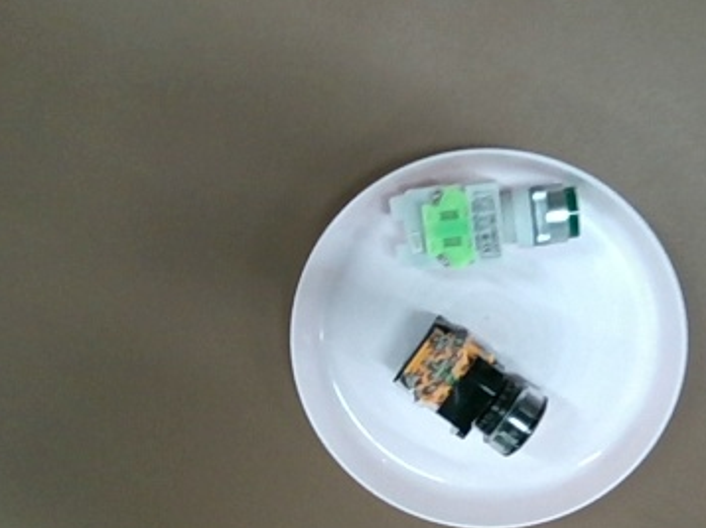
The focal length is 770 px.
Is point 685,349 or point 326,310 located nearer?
point 685,349

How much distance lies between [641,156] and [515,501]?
17.8cm

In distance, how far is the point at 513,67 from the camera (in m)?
0.34

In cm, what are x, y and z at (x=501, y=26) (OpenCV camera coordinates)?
(6.7, -10.7, 34.3)

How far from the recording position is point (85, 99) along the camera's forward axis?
383 mm

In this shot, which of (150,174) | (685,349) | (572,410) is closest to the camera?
(685,349)

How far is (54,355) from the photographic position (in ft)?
1.34

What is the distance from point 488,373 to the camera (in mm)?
345

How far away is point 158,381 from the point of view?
15.81 inches

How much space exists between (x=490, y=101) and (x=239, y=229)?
0.13 metres

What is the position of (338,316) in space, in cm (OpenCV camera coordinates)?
(-0.6, 2.6, 37.4)

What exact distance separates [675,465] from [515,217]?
154mm

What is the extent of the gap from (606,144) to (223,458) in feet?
0.81

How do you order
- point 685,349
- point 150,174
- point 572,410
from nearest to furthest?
point 685,349, point 572,410, point 150,174

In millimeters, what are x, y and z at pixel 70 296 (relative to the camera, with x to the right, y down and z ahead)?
(-141, 17, 402)

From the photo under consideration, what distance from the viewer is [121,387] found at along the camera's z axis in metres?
0.41

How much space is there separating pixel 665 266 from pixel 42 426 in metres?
0.33

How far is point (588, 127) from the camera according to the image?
0.34 metres

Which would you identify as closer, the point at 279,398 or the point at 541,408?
the point at 541,408

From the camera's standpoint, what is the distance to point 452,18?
13.62 inches

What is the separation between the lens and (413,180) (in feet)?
1.14

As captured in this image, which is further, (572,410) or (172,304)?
(172,304)

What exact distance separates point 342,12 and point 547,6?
0.09 meters
